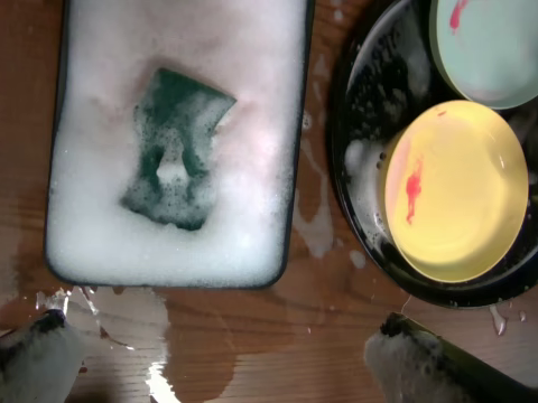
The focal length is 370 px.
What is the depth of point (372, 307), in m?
0.378
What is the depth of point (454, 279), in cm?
38.3
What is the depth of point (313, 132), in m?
0.344
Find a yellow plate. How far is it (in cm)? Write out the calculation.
Pixel: (457, 175)
Edge pixels: (456, 101), (456, 281)
Size in pixels = 281 − 101 = 180 px
Actual size ≈ 18.9 cm
Depth = focal length × actual size ÷ size in pixels = 370 × 18.9 ÷ 180 = 38.8 cm
